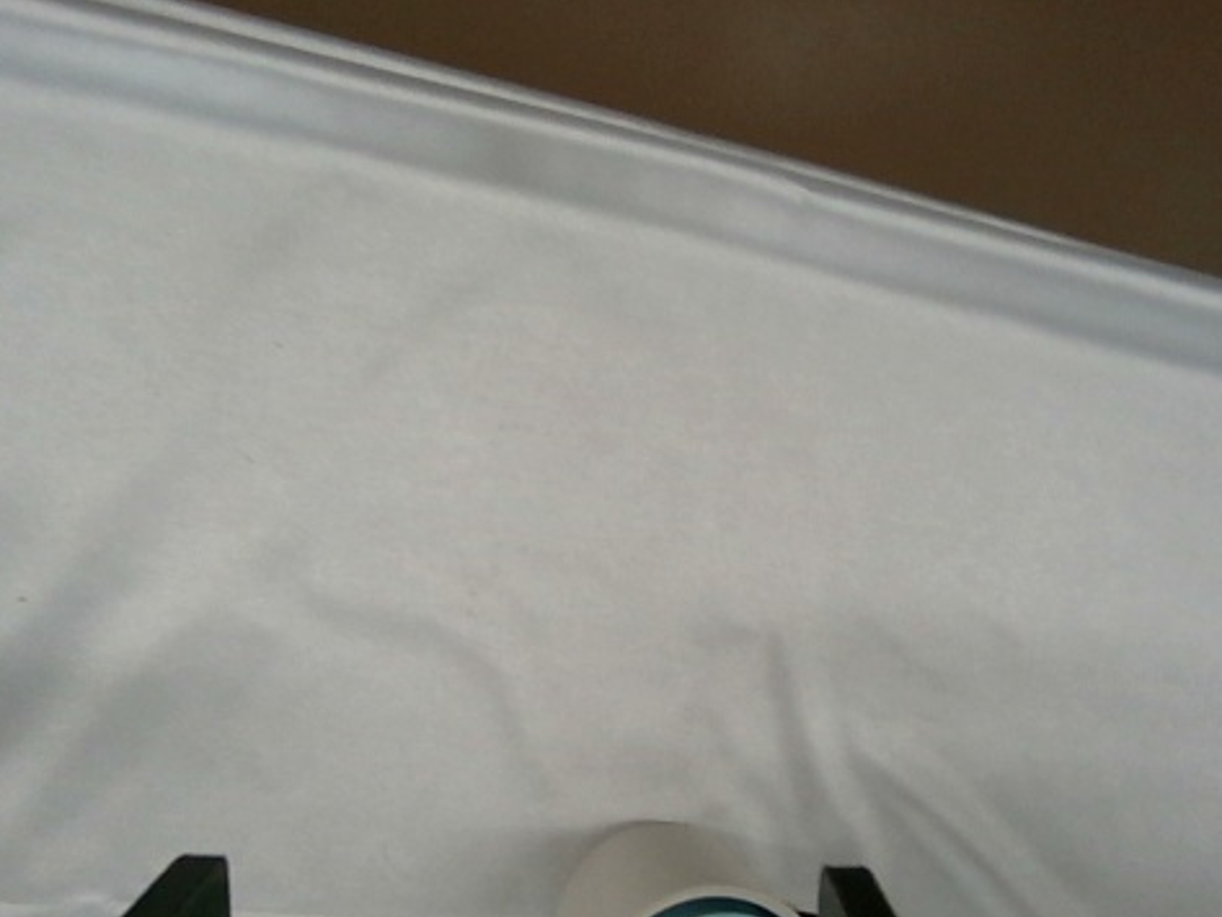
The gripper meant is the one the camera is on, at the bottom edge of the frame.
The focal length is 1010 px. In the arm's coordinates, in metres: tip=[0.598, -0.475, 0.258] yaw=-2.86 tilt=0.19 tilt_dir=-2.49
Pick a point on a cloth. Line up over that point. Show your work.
Cloth: pixel (370, 476)
Going straight down, the gripper lands at: (455, 672)
Offset right in the picture ≈ -0.033 m
Offset up in the picture ≈ 0.083 m
Picture right, in the arm's axes = (cos(yaw), sin(yaw)) = (cos(-2.86), sin(-2.86)) = (-0.961, -0.278)
Picture up, in the arm's axes = (-sin(yaw), cos(yaw)) = (0.278, -0.961)
Move = offset right × picture right + offset up × picture up = -0.033 × (-0.961, -0.278) + 0.083 × (0.278, -0.961) = (0.055, -0.071) m
Goal = tip + move = (0.598, -0.475) + (0.055, -0.071) = (0.653, -0.546) m
Length of the move = √(0.055² + (-0.071)²) = 0.090 m
Lined up to begin with (within 0.02 m)? 0.090 ≥ 0.02, so no
